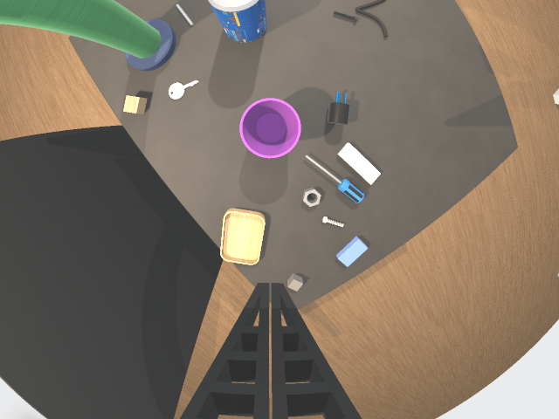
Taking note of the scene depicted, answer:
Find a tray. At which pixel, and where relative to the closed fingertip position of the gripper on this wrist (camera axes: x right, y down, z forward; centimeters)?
(242, 236), offset (-6.0, 1.4, 32.5)

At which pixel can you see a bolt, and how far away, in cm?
(329, 221), 41.1 cm

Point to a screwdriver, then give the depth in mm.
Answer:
[344,186], 377 mm

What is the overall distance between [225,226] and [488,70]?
0.607 meters

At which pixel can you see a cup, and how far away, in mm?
(270, 127), 362 mm

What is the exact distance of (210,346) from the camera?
147.2 cm

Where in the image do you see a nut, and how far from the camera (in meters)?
(313,202), 0.398 meters

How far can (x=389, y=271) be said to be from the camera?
4.260ft

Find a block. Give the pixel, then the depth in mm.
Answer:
(359, 163), 374 mm

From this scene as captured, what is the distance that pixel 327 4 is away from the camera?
29.9 cm

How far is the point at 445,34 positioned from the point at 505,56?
1369mm

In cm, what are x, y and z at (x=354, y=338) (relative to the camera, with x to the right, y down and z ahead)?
(50.0, 86.3, 147.1)

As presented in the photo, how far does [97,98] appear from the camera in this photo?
0.945m

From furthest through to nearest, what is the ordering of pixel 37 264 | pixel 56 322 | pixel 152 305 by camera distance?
pixel 152 305 > pixel 37 264 > pixel 56 322

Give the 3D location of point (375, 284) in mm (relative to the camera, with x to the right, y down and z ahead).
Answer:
(550, 430, 1322)

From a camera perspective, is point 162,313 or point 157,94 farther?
point 162,313

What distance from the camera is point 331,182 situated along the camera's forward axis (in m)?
0.396

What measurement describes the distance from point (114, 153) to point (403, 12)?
0.962m

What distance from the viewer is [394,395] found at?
72.29 inches

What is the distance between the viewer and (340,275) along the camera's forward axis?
45.6 centimetres

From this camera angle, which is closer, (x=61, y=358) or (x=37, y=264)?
(x=61, y=358)

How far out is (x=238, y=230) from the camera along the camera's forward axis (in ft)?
1.369

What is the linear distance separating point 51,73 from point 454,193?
1.882 meters
